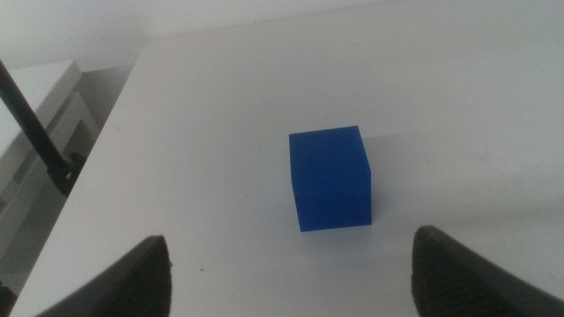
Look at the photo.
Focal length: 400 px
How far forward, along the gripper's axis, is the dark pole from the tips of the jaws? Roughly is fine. The dark pole is 30 centimetres ahead.
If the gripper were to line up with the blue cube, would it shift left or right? The answer is right.
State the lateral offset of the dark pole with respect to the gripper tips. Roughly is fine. Approximately 26 centimetres left.
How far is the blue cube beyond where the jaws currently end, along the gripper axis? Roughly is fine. The blue cube is 11 centimetres ahead.
